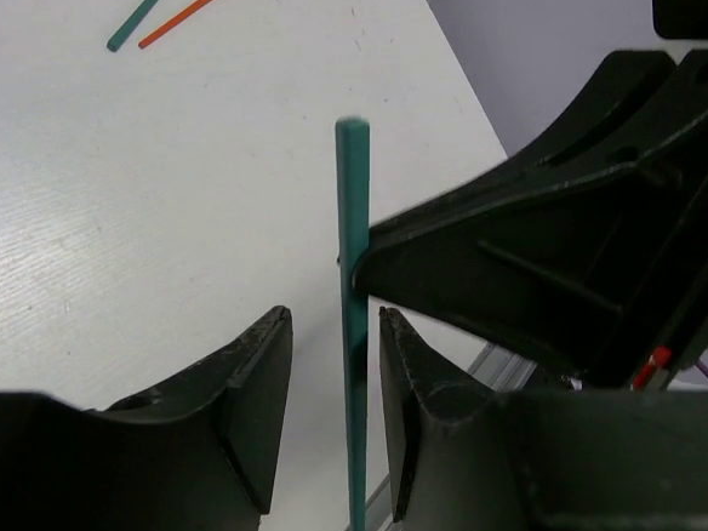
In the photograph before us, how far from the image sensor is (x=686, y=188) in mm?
130

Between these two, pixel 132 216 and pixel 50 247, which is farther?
pixel 132 216

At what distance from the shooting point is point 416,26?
24.24 inches

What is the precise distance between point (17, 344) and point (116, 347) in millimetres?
54

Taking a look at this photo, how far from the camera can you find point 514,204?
0.417 ft

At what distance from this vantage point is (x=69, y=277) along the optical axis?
0.976ft

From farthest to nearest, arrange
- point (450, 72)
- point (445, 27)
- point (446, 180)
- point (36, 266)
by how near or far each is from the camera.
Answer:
point (445, 27) > point (450, 72) > point (446, 180) > point (36, 266)

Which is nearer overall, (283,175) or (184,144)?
(184,144)

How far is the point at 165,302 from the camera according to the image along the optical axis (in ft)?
1.088

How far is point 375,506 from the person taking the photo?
1.335ft

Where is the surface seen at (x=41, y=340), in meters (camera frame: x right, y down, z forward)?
(-0.186, 0.044, 0.280)

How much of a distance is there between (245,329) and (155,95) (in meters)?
0.310

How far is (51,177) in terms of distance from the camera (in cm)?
30.4

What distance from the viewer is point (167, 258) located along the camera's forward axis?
340 millimetres

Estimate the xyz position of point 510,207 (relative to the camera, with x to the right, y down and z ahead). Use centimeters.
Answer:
(4.2, -1.5, 12.8)

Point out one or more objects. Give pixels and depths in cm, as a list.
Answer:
- stick (353, 210): 11.8 cm
- orange-red chopstick (198, 4): 40.5 cm

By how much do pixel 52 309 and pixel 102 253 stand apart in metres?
0.046

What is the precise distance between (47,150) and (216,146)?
0.121 m
